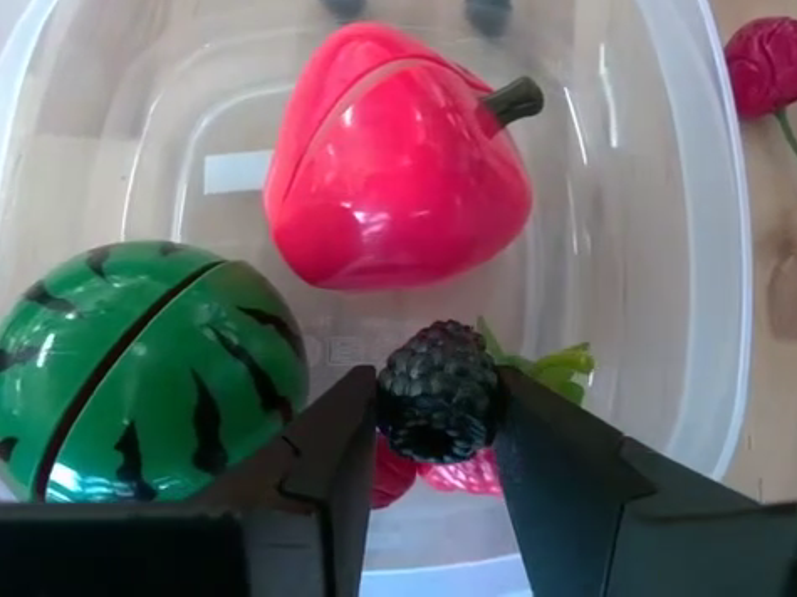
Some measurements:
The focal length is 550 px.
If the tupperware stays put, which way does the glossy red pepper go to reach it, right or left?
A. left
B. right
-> B.
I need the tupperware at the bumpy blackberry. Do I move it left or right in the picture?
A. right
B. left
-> B.
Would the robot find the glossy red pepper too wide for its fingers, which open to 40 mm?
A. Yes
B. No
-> A.
